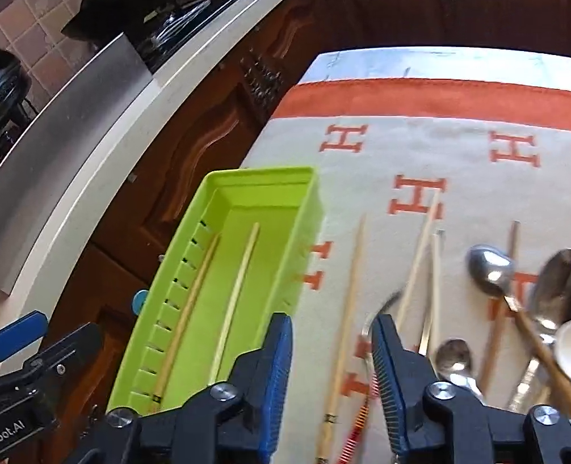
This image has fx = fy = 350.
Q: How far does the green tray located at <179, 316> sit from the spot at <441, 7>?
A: 0.877 m
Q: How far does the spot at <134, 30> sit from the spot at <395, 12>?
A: 0.636 m
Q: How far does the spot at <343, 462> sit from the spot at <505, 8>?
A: 0.946 m
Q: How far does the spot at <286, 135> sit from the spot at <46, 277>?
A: 0.313 m
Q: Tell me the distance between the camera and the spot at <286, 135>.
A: 0.400 m
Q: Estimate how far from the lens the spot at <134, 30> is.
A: 0.592 m
